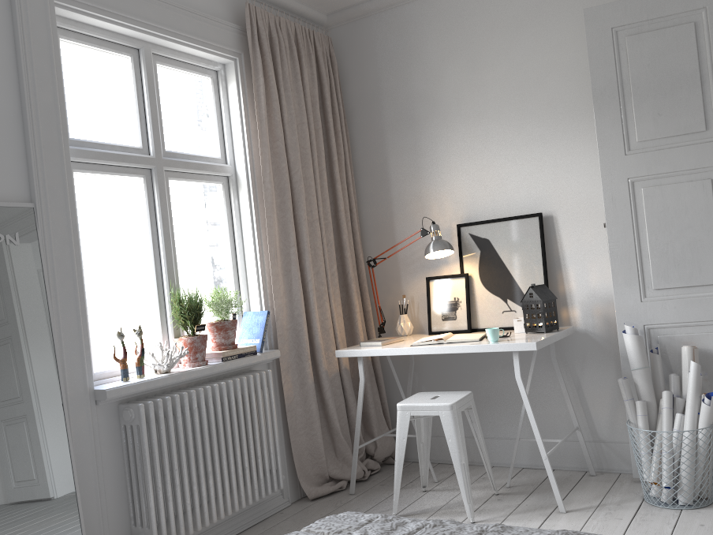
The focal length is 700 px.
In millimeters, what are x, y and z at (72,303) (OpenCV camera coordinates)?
(-1095, 138, 2704)

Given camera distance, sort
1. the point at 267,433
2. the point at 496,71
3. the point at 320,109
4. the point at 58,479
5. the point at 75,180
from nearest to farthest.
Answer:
1. the point at 58,479
2. the point at 75,180
3. the point at 267,433
4. the point at 496,71
5. the point at 320,109

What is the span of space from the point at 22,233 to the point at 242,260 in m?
1.29

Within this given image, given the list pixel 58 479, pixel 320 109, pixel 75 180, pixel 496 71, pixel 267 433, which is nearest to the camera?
pixel 58 479

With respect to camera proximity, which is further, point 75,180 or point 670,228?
point 670,228

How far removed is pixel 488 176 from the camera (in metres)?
3.92

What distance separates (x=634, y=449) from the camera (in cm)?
315

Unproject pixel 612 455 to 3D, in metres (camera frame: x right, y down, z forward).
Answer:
(1.33, 0.98, 3.62)

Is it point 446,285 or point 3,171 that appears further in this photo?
point 446,285

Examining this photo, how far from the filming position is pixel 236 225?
12.1ft

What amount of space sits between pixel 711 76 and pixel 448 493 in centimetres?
238

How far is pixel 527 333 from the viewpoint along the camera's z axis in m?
3.53

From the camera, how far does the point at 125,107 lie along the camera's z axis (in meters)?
3.20

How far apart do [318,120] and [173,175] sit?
1.06m

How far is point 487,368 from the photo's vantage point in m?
3.97

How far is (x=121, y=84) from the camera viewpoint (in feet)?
10.5

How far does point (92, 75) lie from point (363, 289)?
1.94m

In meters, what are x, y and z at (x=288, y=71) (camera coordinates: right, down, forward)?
(-0.38, -1.08, 3.87)

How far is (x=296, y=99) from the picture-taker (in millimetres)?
3935

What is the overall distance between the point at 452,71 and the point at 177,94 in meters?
1.55

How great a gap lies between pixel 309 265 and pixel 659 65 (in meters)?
2.00

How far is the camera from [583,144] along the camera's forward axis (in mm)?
3635

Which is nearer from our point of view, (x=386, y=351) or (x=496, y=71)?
(x=386, y=351)
